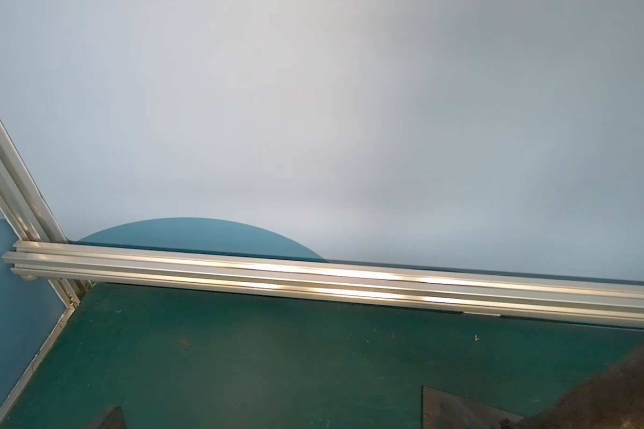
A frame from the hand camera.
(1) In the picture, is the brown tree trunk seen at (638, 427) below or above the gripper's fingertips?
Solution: below
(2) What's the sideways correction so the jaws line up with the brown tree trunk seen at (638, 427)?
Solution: right 16.7 centimetres
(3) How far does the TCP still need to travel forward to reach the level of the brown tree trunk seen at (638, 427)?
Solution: 2.8 centimetres
